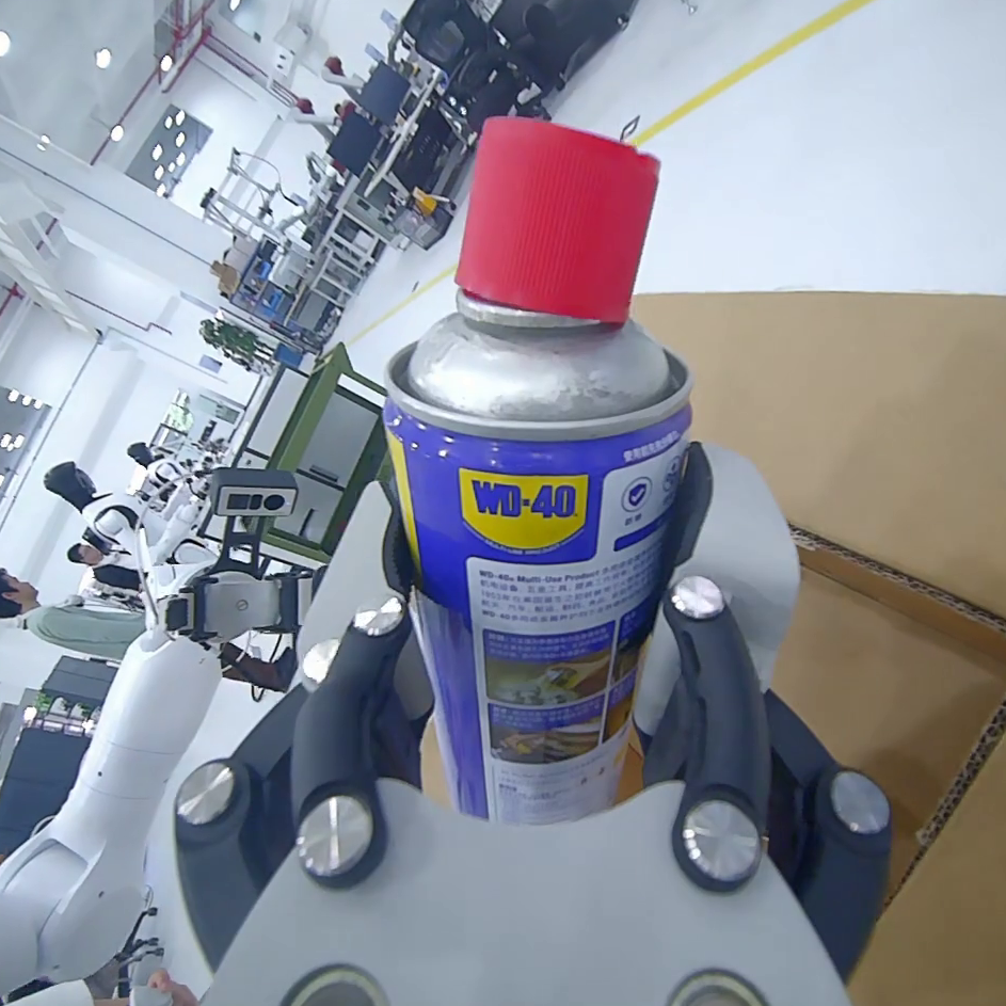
**Give me the depth of the red cap at pixel (561, 203). Measure in metres.**
0.079

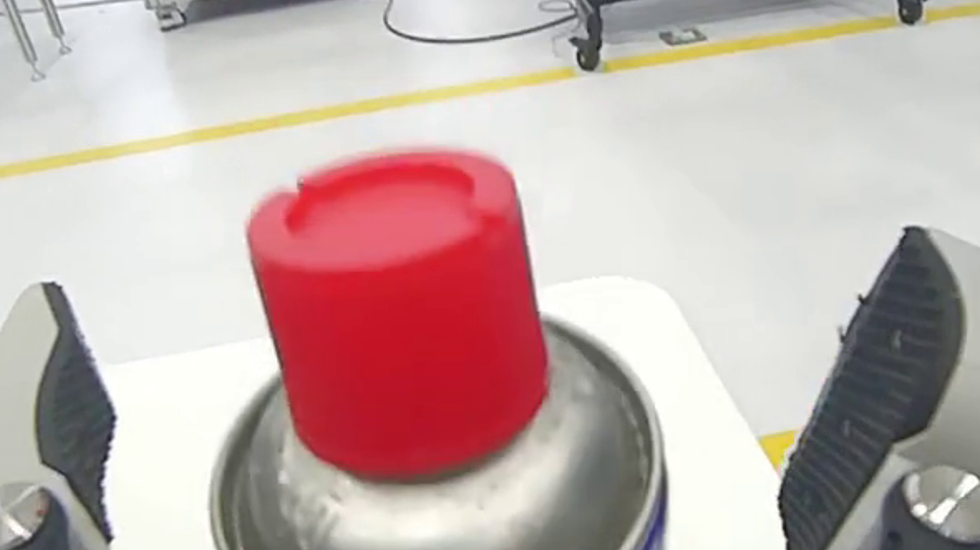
**Give me the depth of the red cap at pixel (393, 269). Measure in metres.**
0.082

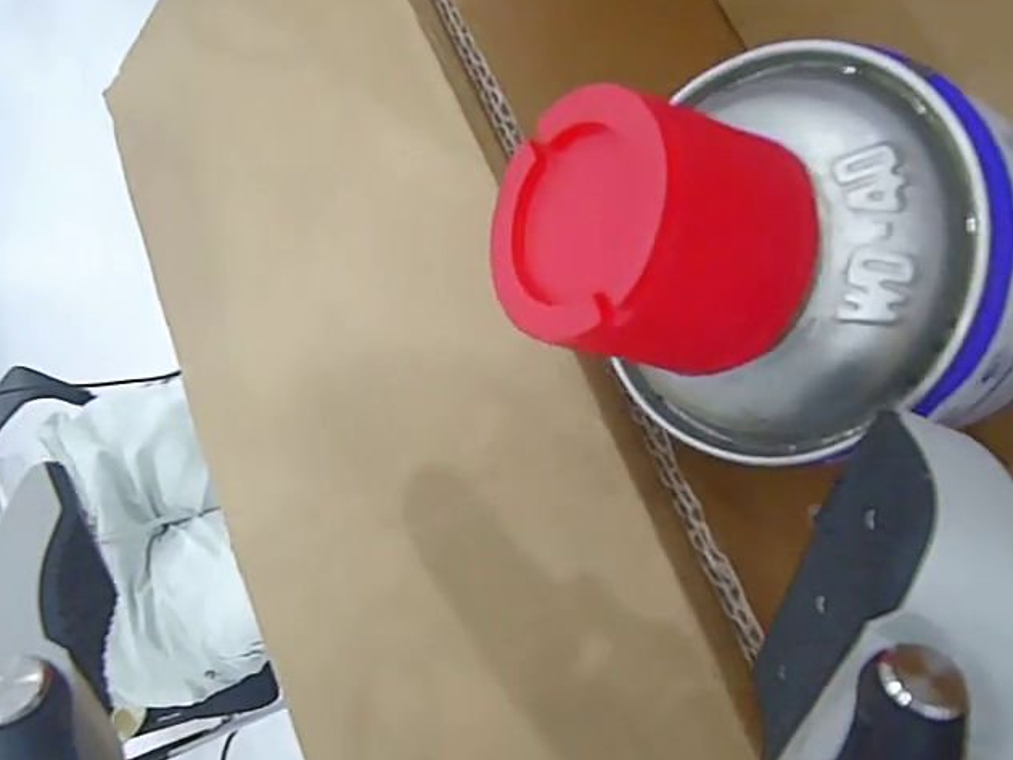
**Give me the depth of the red cap at pixel (653, 233). Measure in metres.**
0.089

